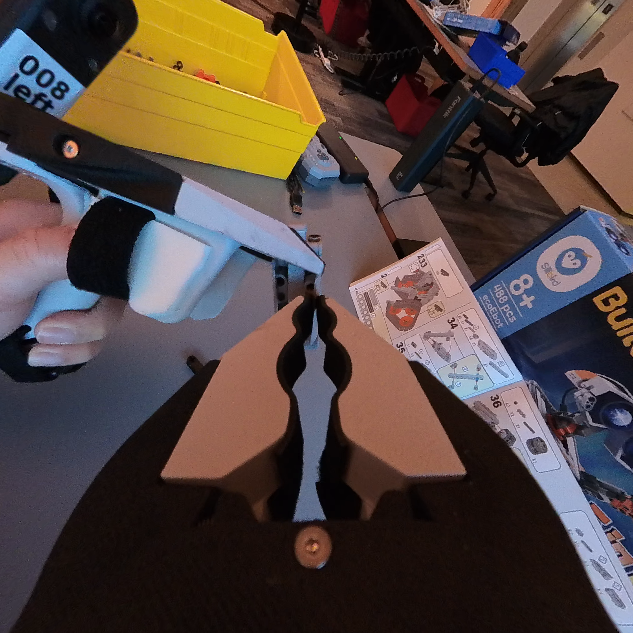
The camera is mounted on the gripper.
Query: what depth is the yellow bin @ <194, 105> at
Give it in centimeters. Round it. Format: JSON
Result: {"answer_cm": 35}
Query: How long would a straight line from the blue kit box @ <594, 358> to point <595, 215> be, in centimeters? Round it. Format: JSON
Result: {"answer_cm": 11}
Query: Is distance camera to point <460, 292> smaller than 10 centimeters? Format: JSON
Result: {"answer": false}
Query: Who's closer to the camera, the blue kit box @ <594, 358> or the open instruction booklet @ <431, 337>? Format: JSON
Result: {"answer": "blue kit box"}
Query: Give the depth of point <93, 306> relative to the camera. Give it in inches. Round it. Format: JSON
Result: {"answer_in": 6}
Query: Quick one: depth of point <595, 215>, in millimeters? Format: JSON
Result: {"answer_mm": 254}
